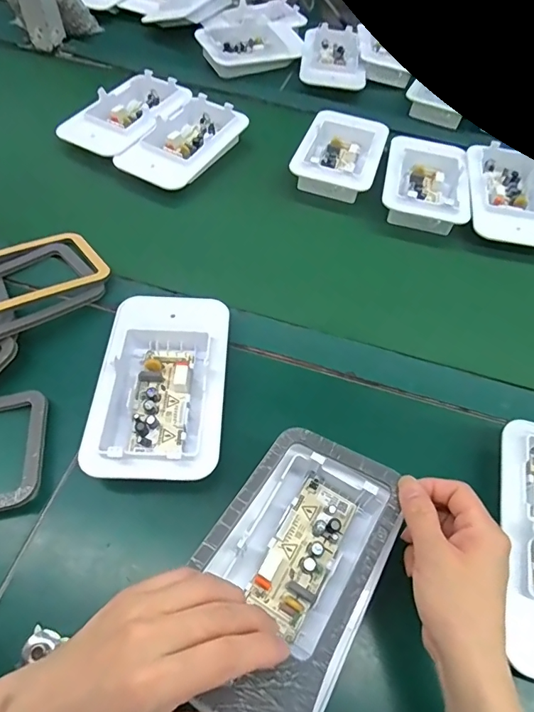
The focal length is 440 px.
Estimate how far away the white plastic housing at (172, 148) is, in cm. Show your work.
Opposite edges: (141, 179), (229, 103)
Actual size ≈ 15.2 cm
Size in the image = √((229 − 141)² + (179 − 103)²) = 116 px
Distance = focal length × actual size ÷ size in the image = 440 × 15.2 ÷ 116 = 57.7 cm
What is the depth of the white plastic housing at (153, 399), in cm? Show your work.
Opposite edges: (153, 296), (153, 480)
Actual size ≈ 15.7 cm
Size in the image = 480 − 296 = 184 px
Distance = focal length × actual size ÷ size in the image = 440 × 15.7 ÷ 184 = 37.5 cm
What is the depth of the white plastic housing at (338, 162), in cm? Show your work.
Opposite edges: (349, 115), (325, 197)
Actual size ≈ 11.4 cm
Size in the image = √((349 − 325)² + (197 − 115)²) = 85 px
Distance = focal length × actual size ÷ size in the image = 440 × 11.4 ÷ 85 = 59.0 cm
